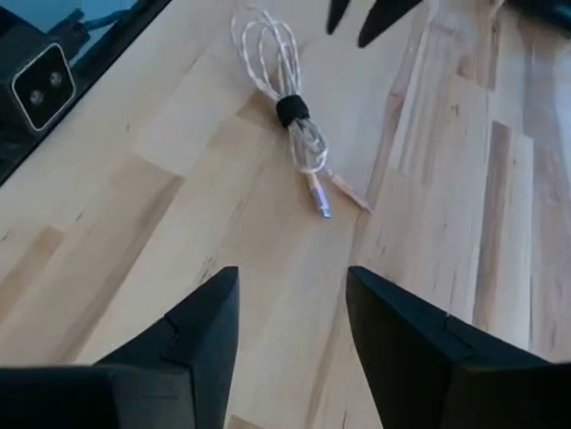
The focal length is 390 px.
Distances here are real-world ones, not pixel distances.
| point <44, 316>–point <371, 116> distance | 28.3 centimetres |
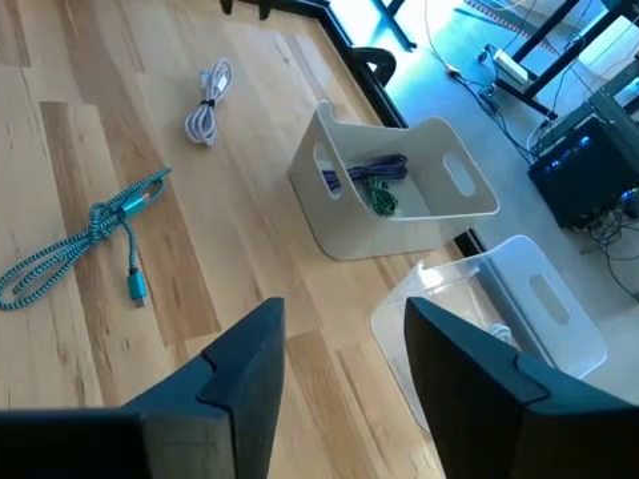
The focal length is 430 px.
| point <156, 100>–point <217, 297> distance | 21.5 centimetres |
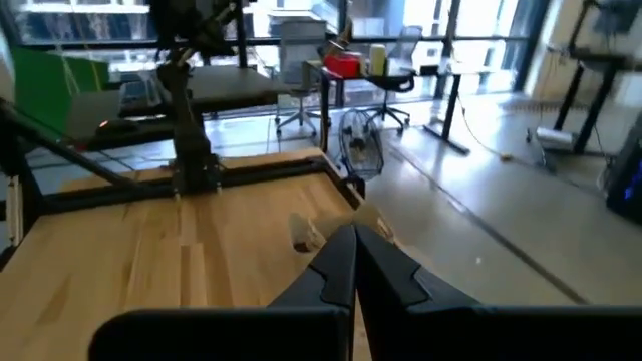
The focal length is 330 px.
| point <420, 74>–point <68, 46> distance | 315.7 centimetres |
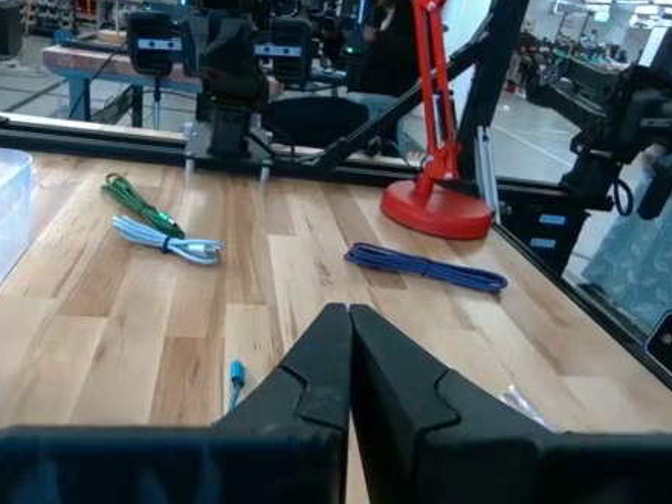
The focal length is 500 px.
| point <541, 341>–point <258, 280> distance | 25.9 centimetres |
